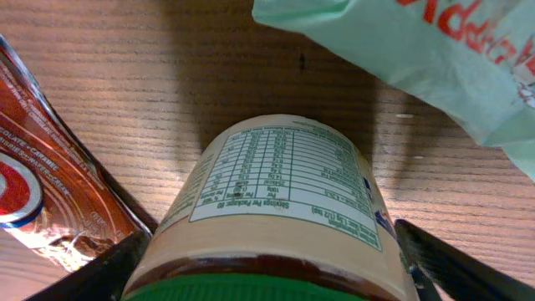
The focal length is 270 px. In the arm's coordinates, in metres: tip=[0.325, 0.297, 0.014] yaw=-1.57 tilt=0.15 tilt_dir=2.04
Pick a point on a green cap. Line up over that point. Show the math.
Green cap: pixel (205, 287)
Where the gripper would land: (272, 204)
Error right in the image ≈ -0.005 m
Error up in the image ≈ 0.033 m, ignoring height (the point only appears below the landing spot because of the viewpoint)
Image right, in the arm's axes = (cos(yaw), sin(yaw)) = (cos(-1.57), sin(-1.57)) = (0.001, -1.000)
Image up, in the arm's axes = (-sin(yaw), cos(yaw)) = (1.000, 0.001)
Move = error right × image right + error up × image up = -0.005 × (0.001, -1.000) + 0.033 × (1.000, 0.001) = (0.033, 0.005) m
Target = tip + move = (0.325, 0.297) + (0.033, 0.005) = (0.358, 0.302) m
Length of the move = √(0.033² + 0.005²) = 0.033 m
Lined up before the move (within 0.02 m)? 0.033 ≥ 0.02, so no
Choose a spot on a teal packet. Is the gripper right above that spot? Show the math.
Teal packet: pixel (448, 49)
Where the gripper would land: (272, 204)
Error right in the image ≈ 0.033 m
Error up in the image ≈ 0.069 m
Image right, in the arm's axes = (cos(yaw), sin(yaw)) = (cos(-1.57), sin(-1.57)) = (0.001, -1.000)
Image up, in the arm's axes = (-sin(yaw), cos(yaw)) = (1.000, 0.001)
Move = error right × image right + error up × image up = 0.033 × (0.001, -1.000) + 0.069 × (1.000, 0.001) = (0.069, -0.033) m
Target = tip + move = (0.325, 0.297) + (0.069, -0.033) = (0.394, 0.264) m
Length of the move = √(0.069² + (-0.033)²) = 0.076 m
Lined up (within 0.02 m)? 0.076 ≥ 0.02, so no
